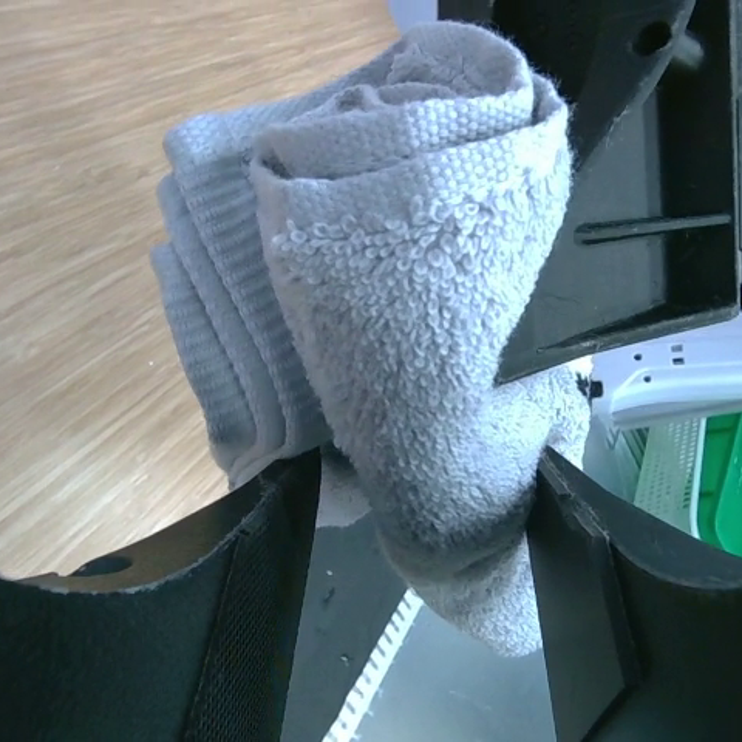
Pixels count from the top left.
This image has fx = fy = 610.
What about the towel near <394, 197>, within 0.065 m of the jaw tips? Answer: no
